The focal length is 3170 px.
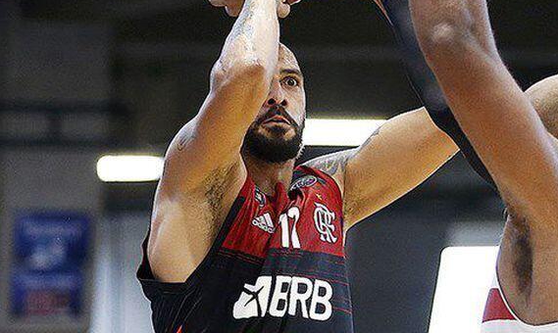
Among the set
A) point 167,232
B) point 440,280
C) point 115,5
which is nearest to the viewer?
point 167,232

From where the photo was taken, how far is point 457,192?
41957mm

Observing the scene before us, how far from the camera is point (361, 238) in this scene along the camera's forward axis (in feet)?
134

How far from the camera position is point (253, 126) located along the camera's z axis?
8144 millimetres

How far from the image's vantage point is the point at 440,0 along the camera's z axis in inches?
208

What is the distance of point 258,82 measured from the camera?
7405 mm

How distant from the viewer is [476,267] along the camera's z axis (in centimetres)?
4604

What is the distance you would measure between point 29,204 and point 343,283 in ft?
64.5

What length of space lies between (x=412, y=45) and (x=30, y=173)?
22244 mm

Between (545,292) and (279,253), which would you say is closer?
(545,292)

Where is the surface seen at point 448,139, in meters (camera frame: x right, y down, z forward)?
(0.46, -0.07, 8.65)

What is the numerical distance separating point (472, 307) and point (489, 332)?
40280 millimetres

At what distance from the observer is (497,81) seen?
520 centimetres

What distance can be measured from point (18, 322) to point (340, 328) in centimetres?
1960

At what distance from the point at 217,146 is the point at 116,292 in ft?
124

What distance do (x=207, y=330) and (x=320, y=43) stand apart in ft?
59.2

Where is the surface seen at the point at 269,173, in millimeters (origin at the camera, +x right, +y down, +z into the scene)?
(-25, 19, 8198)

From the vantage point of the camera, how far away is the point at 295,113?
27.0ft

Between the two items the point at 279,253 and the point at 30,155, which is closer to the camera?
the point at 279,253

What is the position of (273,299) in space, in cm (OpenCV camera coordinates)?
(-1, 32, 773)

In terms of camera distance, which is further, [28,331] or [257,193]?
[28,331]

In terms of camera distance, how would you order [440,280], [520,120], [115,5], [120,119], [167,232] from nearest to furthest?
[520,120], [167,232], [115,5], [120,119], [440,280]

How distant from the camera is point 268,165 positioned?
26.9ft
